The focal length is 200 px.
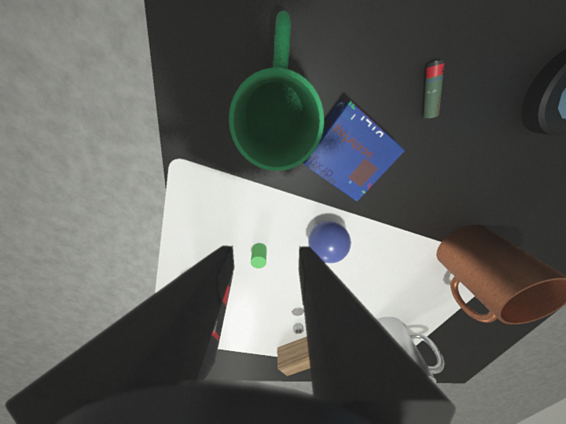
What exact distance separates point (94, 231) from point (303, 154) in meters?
1.45

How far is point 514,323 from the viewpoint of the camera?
259 millimetres

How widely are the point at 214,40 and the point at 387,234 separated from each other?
0.32m

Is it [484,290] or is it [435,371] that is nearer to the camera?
[484,290]

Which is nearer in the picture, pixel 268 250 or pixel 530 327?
pixel 268 250

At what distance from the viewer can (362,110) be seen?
22.4 centimetres

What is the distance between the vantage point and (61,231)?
1.12 metres

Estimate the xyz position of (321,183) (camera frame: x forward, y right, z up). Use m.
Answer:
(0.264, 0.049, 0.037)

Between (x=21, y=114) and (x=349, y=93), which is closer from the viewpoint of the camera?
(x=349, y=93)

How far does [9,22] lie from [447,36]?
131.6 centimetres

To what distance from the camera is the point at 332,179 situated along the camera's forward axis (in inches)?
8.85

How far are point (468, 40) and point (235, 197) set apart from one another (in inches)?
11.56

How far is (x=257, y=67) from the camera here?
0.656 ft

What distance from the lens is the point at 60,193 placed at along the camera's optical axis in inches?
40.01

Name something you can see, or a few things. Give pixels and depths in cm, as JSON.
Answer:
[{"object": "coin", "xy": [297, 312], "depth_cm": 38.8}, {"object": "ball", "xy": [330, 241], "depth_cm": 24.7}, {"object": "box", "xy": [352, 151], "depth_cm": 21.1}, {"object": "cap", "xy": [259, 255], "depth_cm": 28.0}, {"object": "mug", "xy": [277, 111], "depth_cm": 21.6}, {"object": "battery", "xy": [433, 89], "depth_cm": 20.6}]

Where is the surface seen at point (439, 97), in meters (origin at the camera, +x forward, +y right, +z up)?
(0.209, 0.161, 0.118)

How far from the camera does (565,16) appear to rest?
0.19 m

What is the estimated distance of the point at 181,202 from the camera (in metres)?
0.27
